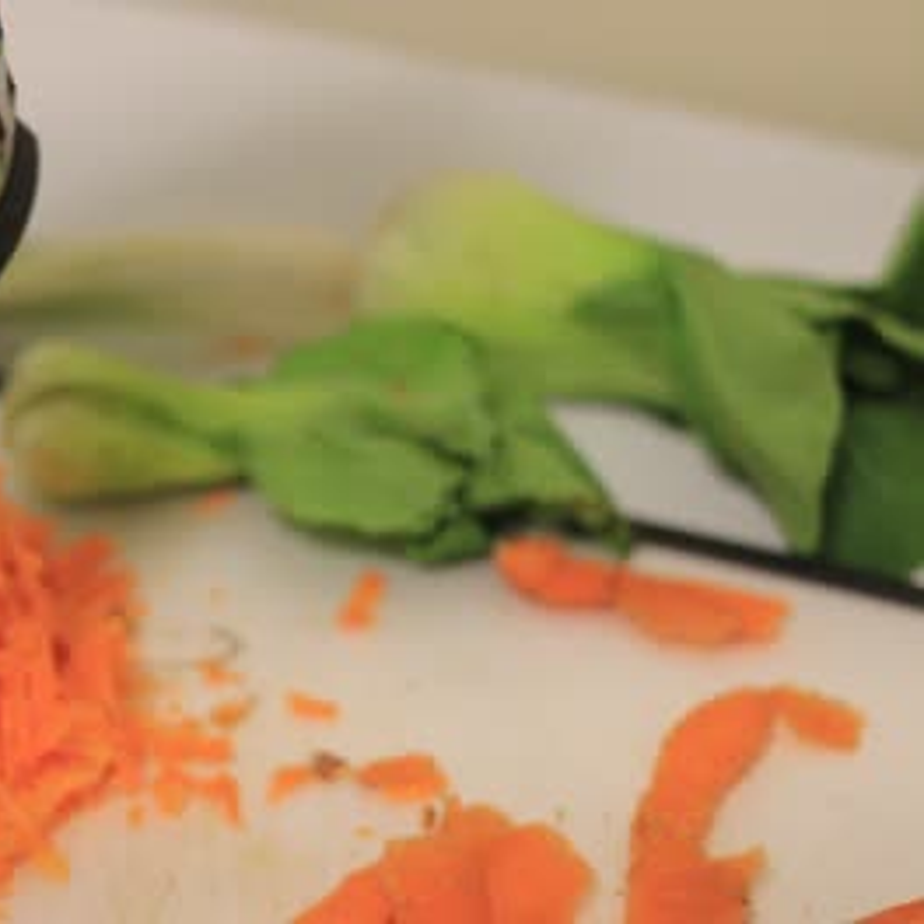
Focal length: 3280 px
How much is the width of the green leafy vegetable at 313,439 (cm)? No need to be exact.
4
How far does the orange carrot scraps at 638,596 sit from the green leaf at 757,390 (cm)? No need to be exact.
6
how long the orange carrot scraps at 638,596 is (cm)? No need to be exact.
6
